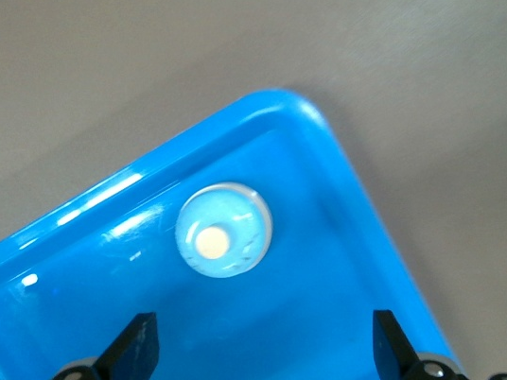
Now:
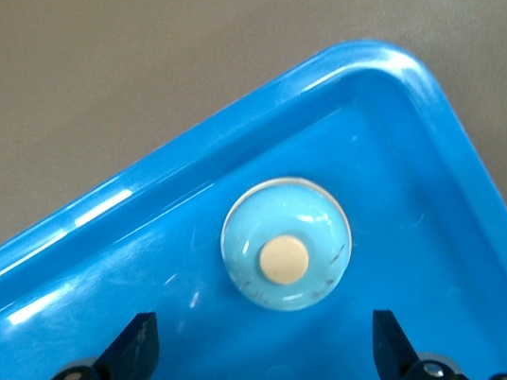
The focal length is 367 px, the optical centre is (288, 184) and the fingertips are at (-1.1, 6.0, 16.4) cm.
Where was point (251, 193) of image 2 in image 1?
[199, 193]
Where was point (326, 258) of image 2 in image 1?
[242, 242]
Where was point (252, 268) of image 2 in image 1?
[191, 248]
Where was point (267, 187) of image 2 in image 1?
[209, 191]
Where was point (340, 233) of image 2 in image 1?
[256, 226]
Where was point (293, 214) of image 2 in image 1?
[221, 212]
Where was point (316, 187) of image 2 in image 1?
[245, 192]
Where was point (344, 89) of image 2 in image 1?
[264, 122]
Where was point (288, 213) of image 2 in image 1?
[218, 211]
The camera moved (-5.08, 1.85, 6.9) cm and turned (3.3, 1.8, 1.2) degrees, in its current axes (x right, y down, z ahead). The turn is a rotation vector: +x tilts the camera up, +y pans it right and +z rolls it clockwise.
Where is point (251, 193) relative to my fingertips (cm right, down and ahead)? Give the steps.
In image 1: (199, 193)
Lens distortion: small
Corrected for the turn = (199, 193) rotated by (-3.3, -1.8, -1.2) degrees = (187, 216)
Parallax in x = 187 - 251 = -64 px
Pixels from centre = 187 - 288 = -101 px
Depth = (focal length · move right - pixels from centre · move ahead) / parallax = (367 · (-5.08) - (-101) · 6.9) / (-64) = (-1864.36 - (-696.9)) / (-64) = -1167.46 / (-64) = 18.2 cm
Right of the camera = (x - centre x) · depth / focal length = (251 - 288) · 18.2 / 367 = -1.8 cm
Down from the camera = (y - centre y) · depth / focal length = (193 - 184) · 18.2 / 367 = 0.4 cm
From the fingertips = (right, down, depth) - fingertips = (-1.8, 0.4, 18.2) - (-1.1, 6.0, 16.4) = (-0.7, -5.6, 1.8) cm
Would closing now pinch that exact spot? no
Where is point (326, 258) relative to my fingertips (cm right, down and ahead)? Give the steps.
In image 1: (242, 242)
Lens distortion: small
Corrected for the turn = (242, 242) rotated by (-3.3, -1.8, -1.2) degrees = (231, 265)
Parallax in x = 231 - 326 = -95 px
Pixels from centre = 231 - 288 = -57 px
Depth = (focal length · move right - pixels from centre · move ahead) / parallax = (367 · (-5.08) - (-57) · 6.9) / (-95) = (-1864.36 - (-393.3)) / (-95) = -1471.06 / (-95) = 15.5 cm
Right of the camera = (x - centre x) · depth / focal length = (326 - 288) · 15.5 / 367 = 1.6 cm
Down from the camera = (y - centre y) · depth / focal length = (258 - 184) · 15.5 / 367 = 3.1 cm
From the fingertips = (right, down, depth) - fingertips = (1.6, 3.1, 15.5) - (-1.1, 6.0, 16.4) = (2.7, -2.9, -0.9) cm
Would closing now pinch that exact spot? no
